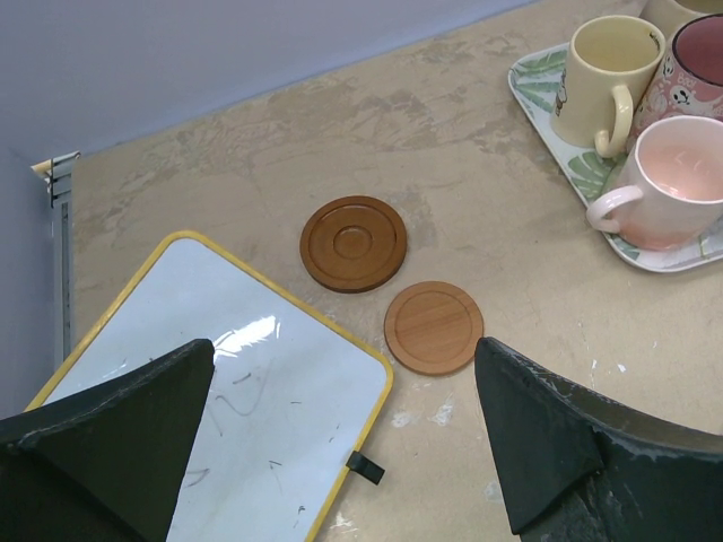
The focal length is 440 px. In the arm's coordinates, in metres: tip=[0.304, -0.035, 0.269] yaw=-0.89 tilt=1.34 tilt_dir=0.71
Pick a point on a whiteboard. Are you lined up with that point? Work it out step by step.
Whiteboard: at (297, 394)
Spot straight below the gripper: (397, 448)
Gap right in the image ≈ -0.070 m
Gap up in the image ≈ 0.032 m
Image right, in the arm's axes = (cos(yaw), sin(yaw)) = (cos(-0.89), sin(-0.89)) = (0.629, -0.777)
Image up, in the arm's axes = (-sin(yaw), cos(yaw)) = (0.777, 0.629)
Move = gap right · image right + gap up · image up = -0.070 · (0.629, -0.777) + 0.032 · (0.777, 0.629) = (-0.019, 0.075) m
Goal = tip + move = (0.304, -0.035) + (-0.019, 0.075) = (0.285, 0.040) m
Length of the move = √((-0.019)² + 0.075²) = 0.077 m
Lined up (within 0.02 m)? 0.077 ≥ 0.02, so no
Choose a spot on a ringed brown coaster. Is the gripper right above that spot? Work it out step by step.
Ringed brown coaster: at (353, 247)
Spot straight below the gripper: (397, 448)
Gap right in the image ≈ -0.036 m
Gap up in the image ≈ 0.192 m
Image right, in the arm's axes = (cos(yaw), sin(yaw)) = (cos(-0.89), sin(-0.89)) = (0.629, -0.777)
Image up, in the arm's axes = (-sin(yaw), cos(yaw)) = (0.777, 0.629)
Move = gap right · image right + gap up · image up = -0.036 · (0.629, -0.777) + 0.192 · (0.777, 0.629) = (0.127, 0.149) m
Goal = tip + move = (0.304, -0.035) + (0.127, 0.149) = (0.431, 0.114) m
Length of the move = √(0.127² + 0.149²) = 0.196 m
Lined up (within 0.02 m)? 0.196 ≥ 0.02, so no
